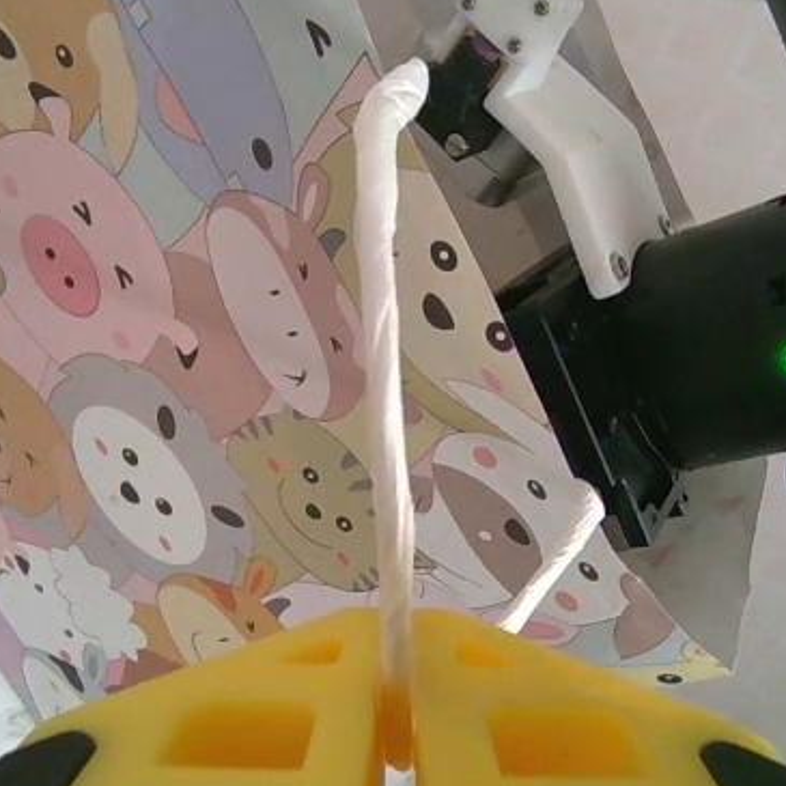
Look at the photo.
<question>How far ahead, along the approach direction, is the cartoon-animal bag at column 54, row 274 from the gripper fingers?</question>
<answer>Roughly 118 mm ahead of the tips.</answer>
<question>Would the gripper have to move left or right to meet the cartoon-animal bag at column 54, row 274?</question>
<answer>Left.</answer>
